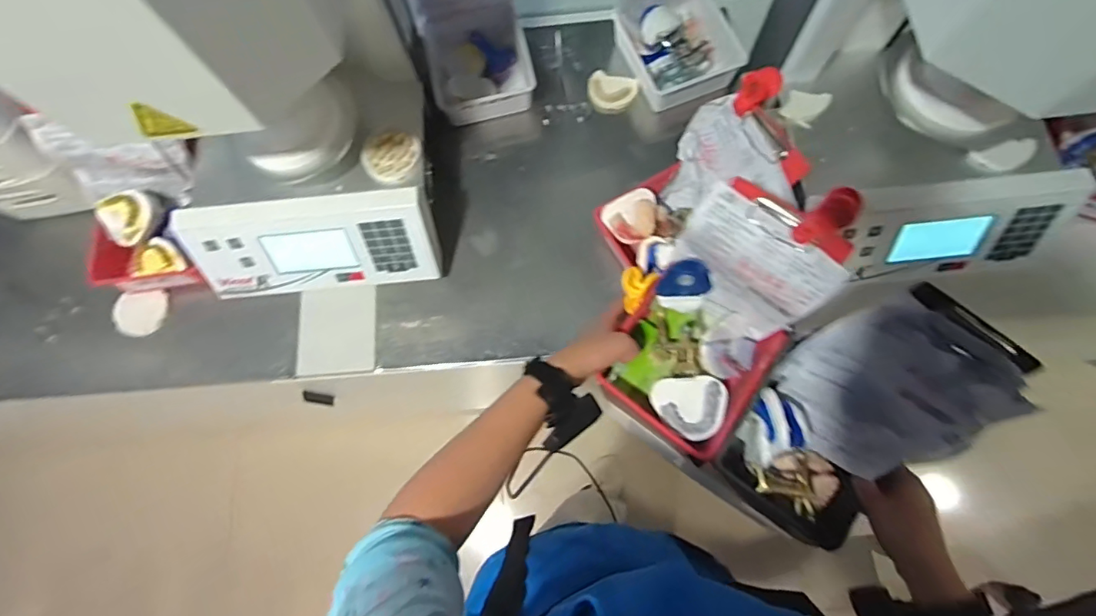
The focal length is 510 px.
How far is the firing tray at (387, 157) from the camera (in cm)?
69.3
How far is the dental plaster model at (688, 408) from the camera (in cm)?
56.8
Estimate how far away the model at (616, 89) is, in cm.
84.6
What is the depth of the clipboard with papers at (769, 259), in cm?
52.1
